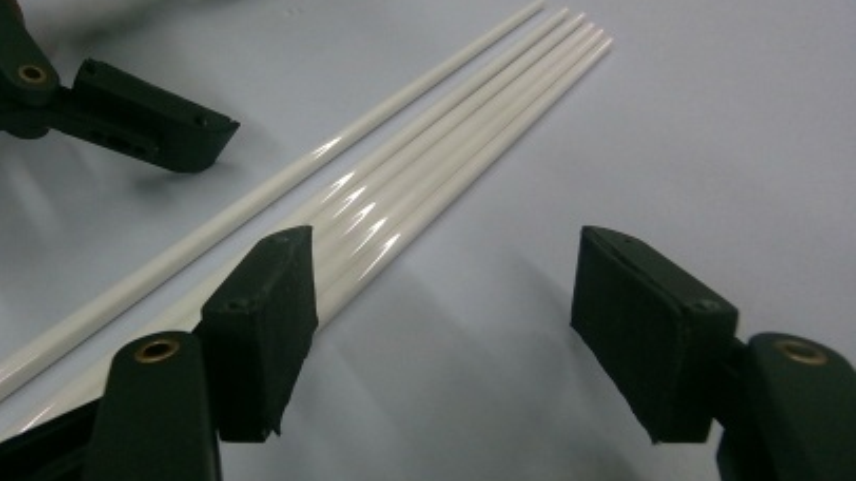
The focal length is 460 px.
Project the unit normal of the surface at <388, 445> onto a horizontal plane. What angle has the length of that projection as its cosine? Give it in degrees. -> 90
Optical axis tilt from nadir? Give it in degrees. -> 28
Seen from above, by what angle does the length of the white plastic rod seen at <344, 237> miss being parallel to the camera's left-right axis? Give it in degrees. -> 45
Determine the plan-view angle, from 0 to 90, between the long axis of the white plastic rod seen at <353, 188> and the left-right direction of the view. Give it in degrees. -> 42
